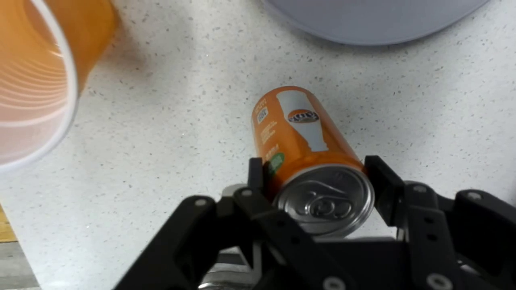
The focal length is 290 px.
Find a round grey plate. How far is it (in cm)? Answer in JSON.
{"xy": [363, 22], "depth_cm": 22.2}
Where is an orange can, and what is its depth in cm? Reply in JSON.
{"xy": [319, 188], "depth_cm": 14.7}
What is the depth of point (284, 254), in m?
0.079
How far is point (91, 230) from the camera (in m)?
0.290
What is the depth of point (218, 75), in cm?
23.3
